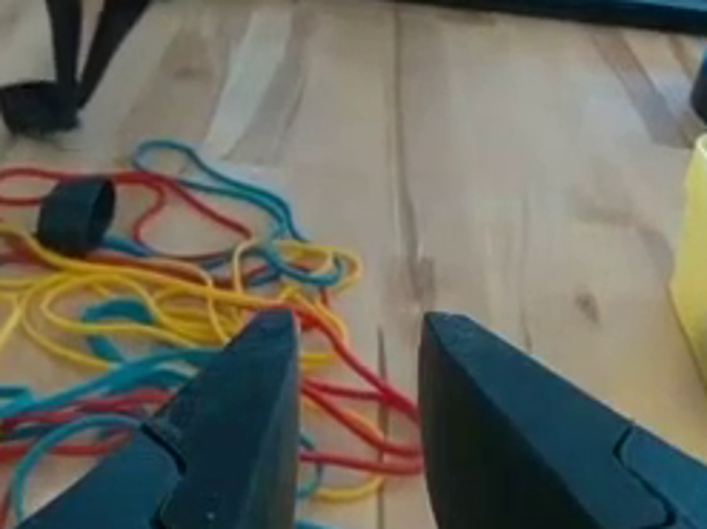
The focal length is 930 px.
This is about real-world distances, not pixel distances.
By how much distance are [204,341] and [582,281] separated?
0.16m

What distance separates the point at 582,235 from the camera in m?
0.43

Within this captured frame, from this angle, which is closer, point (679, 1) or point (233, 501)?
point (233, 501)

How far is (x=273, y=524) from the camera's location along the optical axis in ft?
0.25

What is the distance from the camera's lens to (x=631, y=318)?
380 mm

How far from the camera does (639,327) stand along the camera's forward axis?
0.38 m

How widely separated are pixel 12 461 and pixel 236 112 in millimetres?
263

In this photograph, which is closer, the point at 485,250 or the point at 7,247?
the point at 7,247

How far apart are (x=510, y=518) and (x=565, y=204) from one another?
388 millimetres

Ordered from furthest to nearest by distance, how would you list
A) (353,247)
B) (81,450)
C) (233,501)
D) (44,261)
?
1. (353,247)
2. (44,261)
3. (81,450)
4. (233,501)

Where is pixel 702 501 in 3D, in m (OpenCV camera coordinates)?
(0.024, 0.016, 0.068)

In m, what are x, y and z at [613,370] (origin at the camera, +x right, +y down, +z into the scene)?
(0.094, 0.038, 0.353)

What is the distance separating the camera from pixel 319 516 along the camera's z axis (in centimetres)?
27.8

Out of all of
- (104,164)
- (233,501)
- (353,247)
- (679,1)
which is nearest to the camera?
(233,501)

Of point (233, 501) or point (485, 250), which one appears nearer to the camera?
point (233, 501)

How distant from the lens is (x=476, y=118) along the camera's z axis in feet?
1.72

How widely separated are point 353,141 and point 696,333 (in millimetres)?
197

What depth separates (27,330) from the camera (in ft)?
1.07

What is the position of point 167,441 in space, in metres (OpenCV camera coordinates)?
(-0.015, 0.014, 0.073)

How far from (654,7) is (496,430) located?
26.74 inches

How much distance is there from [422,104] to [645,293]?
0.19 m

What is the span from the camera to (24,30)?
56.0cm

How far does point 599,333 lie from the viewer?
0.37 m
